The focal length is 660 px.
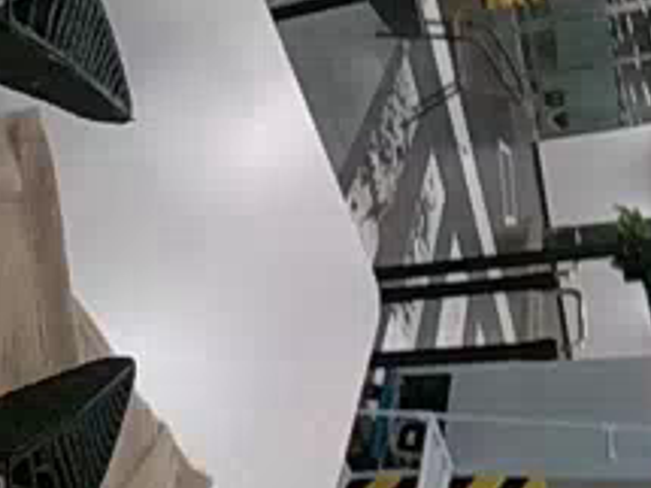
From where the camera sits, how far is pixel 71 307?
30.6 cm

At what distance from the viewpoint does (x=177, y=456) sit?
384 millimetres

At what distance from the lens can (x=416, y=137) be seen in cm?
421.0

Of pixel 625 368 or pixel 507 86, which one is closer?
pixel 625 368

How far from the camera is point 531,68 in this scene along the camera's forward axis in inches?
234.27

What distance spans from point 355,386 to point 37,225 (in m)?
0.41

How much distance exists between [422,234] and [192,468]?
375.5 cm

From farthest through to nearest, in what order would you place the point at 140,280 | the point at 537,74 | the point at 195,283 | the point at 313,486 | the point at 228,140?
the point at 537,74 → the point at 313,486 → the point at 228,140 → the point at 195,283 → the point at 140,280

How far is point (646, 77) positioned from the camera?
572.1cm

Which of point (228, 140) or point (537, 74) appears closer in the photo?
point (228, 140)

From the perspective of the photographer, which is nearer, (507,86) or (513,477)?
(513,477)

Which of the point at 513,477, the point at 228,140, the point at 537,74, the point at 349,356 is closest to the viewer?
the point at 228,140

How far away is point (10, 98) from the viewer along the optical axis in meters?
0.31

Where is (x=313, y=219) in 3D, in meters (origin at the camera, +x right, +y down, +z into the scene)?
(-0.010, -0.023, 0.610)

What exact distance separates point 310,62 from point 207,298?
2.48 meters

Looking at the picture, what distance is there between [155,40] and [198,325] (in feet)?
0.59

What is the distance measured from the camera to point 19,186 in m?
0.30

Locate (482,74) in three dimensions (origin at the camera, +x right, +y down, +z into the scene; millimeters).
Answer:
(1424, -1531, 5824)

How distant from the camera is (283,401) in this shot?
1.693 feet

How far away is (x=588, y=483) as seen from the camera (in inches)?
85.25

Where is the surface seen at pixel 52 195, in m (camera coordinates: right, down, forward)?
(-0.124, -0.022, 0.308)

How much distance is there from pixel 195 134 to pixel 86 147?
0.10 m

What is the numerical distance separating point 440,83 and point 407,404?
2.87 meters
